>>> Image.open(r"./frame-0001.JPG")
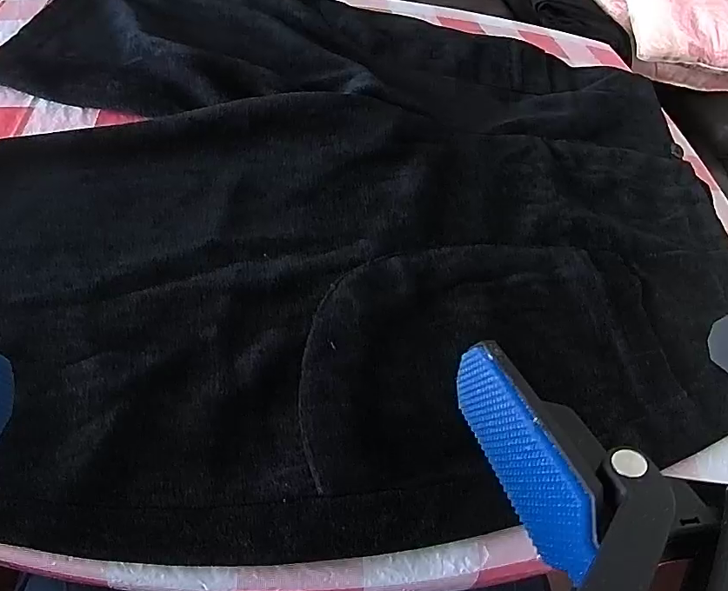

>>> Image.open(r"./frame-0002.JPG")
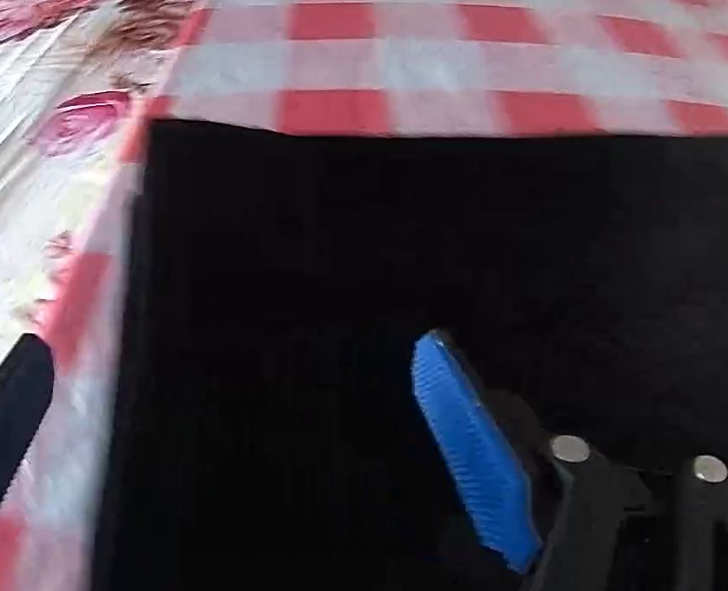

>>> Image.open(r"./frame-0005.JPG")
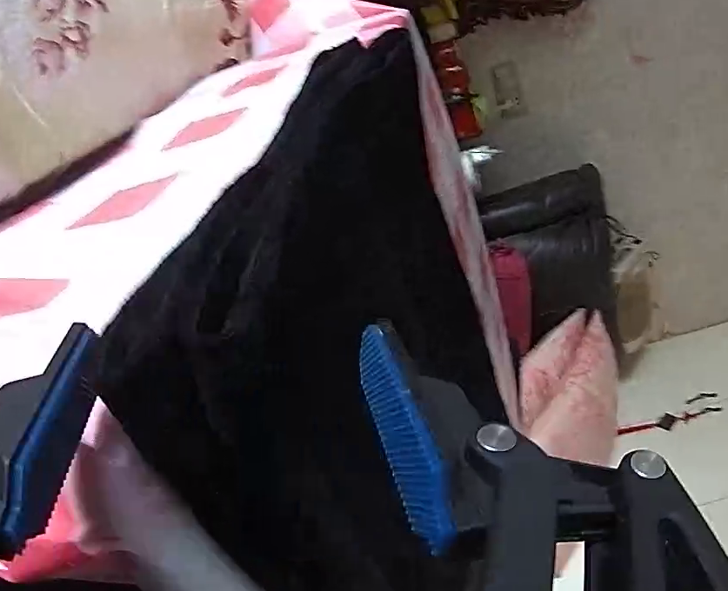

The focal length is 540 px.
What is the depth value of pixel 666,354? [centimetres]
Around 190.2 cm

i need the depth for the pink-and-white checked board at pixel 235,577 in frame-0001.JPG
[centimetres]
Around 21.9 cm

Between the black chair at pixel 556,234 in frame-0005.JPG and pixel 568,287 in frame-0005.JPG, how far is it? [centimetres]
Around 15.9 cm

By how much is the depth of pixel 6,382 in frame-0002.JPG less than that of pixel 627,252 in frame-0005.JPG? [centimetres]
157.2 cm

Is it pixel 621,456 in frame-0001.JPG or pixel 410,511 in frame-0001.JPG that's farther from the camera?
Pixel 410,511 in frame-0001.JPG

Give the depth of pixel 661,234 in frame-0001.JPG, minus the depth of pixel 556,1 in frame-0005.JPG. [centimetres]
-95.8 cm

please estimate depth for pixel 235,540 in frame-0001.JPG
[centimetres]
Around 22.5 cm

